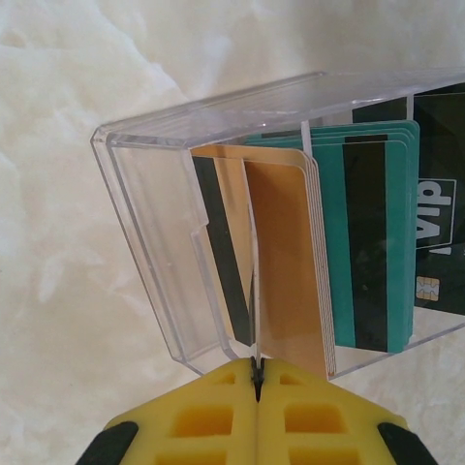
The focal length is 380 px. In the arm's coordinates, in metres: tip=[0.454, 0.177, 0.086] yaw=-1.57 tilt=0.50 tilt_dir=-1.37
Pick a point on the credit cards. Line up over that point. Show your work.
Credit cards: at (373, 242)
Where the gripper would land: (170, 266)
Error right in the image ≈ 0.053 m
Error up in the image ≈ 0.021 m
Image right, in the arm's axes = (cos(yaw), sin(yaw)) = (cos(-1.57), sin(-1.57)) = (0.001, -1.000)
Image up, in the arm's axes = (-sin(yaw), cos(yaw)) = (1.000, 0.001)
Move = error right * image right + error up * image up = 0.053 * (0.001, -1.000) + 0.021 * (1.000, 0.001) = (0.021, -0.053) m
Target = tip + move = (0.454, 0.177) + (0.021, -0.053) = (0.475, 0.124) m
Distance to move = sqrt(0.021^2 + (-0.053)^2) = 0.057 m
Lined up already (within 0.02 m)? 0.057 >= 0.02, so no
